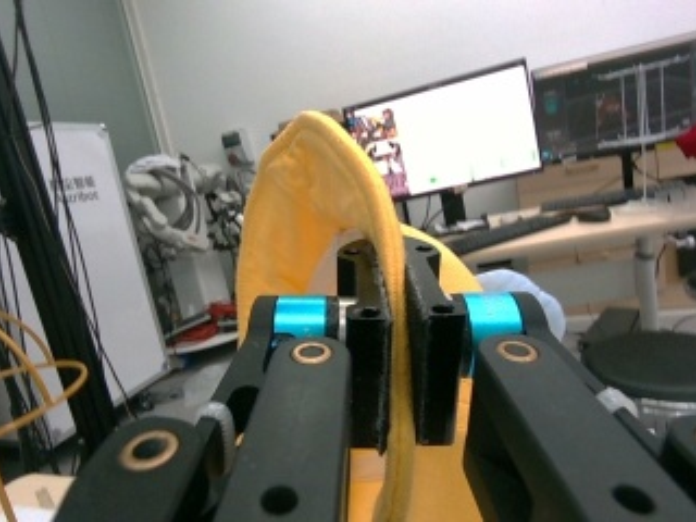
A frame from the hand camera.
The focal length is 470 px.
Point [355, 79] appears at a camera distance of 3.11 m.
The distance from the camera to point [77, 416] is 1.30 m.
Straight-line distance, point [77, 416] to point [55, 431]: 0.70 m.
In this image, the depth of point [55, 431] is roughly 1.82 m.
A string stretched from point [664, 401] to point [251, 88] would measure 3.15 m.
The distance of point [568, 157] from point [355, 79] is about 1.84 m.
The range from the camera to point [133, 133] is 3.36 m.
